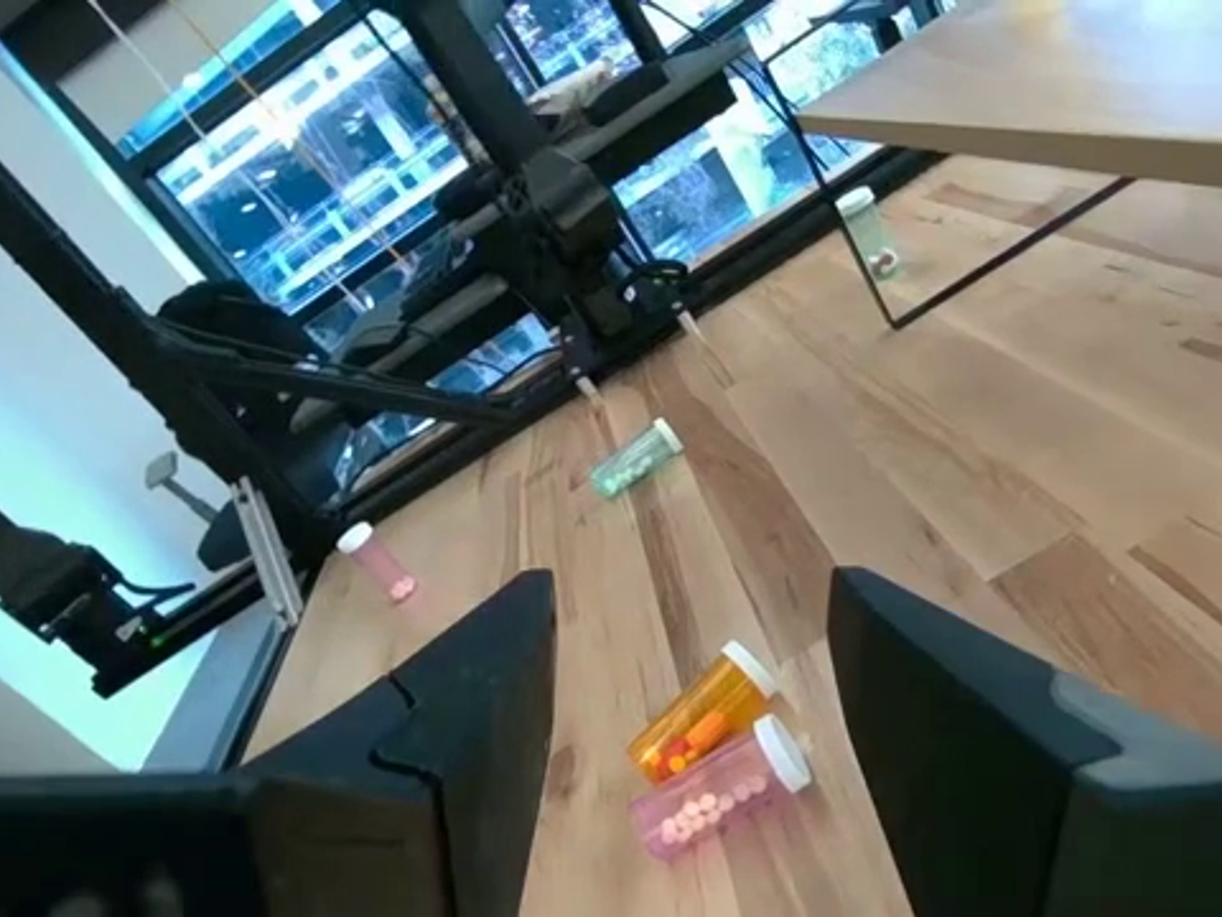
how big is the pink bottle near 749,775 lengthwise
Maybe 6.9 cm.

How wide is the pink bottle near 749,775 where the fingers would close on it?
About 2.6 cm.

Quick one: depth of the pink bottle near 749,775?
Somewhere near 30.4 cm.

